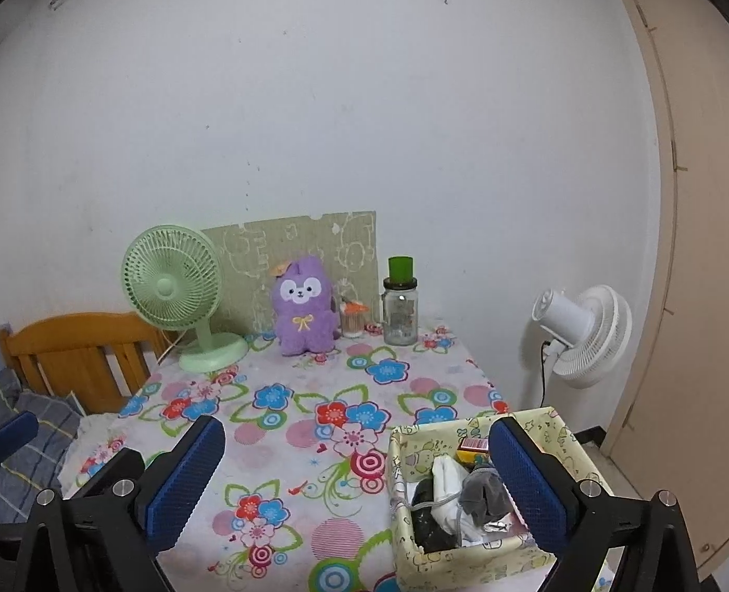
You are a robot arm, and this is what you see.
* **farthest of the point at (443, 365) and the point at (476, 185):** The point at (476, 185).
* **camera range to the point at (578, 94):** 68 centimeters.
* **the point at (340, 173) range from camera:** 72 centimeters.
